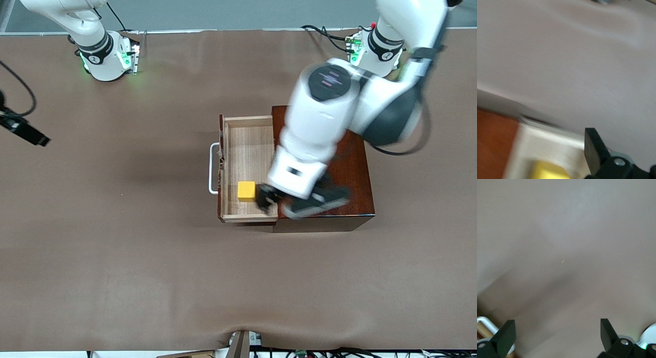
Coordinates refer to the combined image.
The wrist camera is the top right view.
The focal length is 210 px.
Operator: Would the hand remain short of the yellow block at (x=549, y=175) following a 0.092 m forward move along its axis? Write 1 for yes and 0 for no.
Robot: 1
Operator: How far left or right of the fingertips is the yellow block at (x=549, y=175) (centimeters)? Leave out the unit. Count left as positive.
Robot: -3.0
